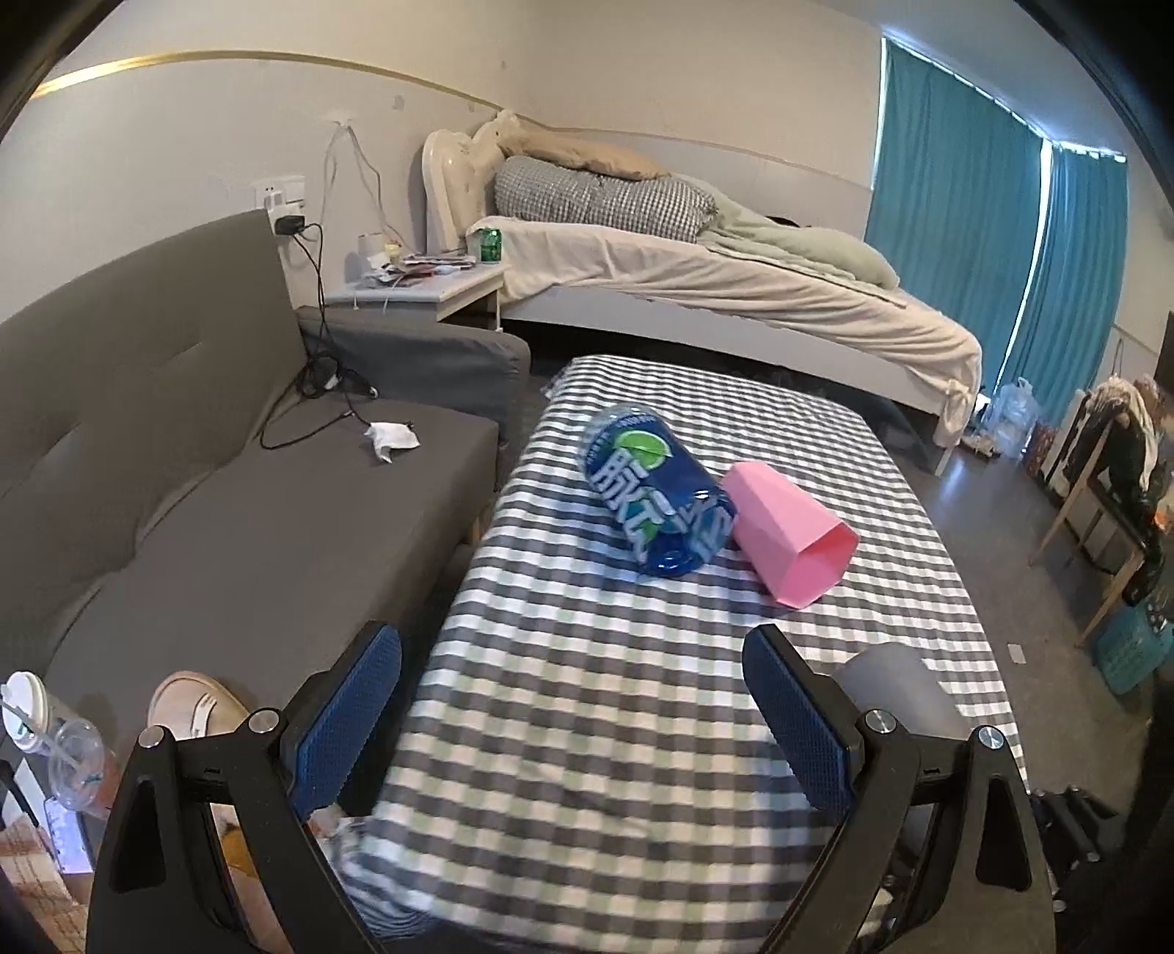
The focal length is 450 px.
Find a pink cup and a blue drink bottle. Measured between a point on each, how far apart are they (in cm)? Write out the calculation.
Pink cup: at (800, 548), depth ≈ 22.8 cm
Blue drink bottle: at (670, 508), depth ≈ 24.0 cm
Gap across the image ≈ 7.8 cm
Depth gap = 24.0 - 22.8 = 1.2 cm
Distance = √(gap across the image² + depth gap²) = √(7.8² + 1.2²) = 7.9 cm
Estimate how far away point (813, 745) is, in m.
0.071
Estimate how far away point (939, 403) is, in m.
1.238
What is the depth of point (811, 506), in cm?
24.6
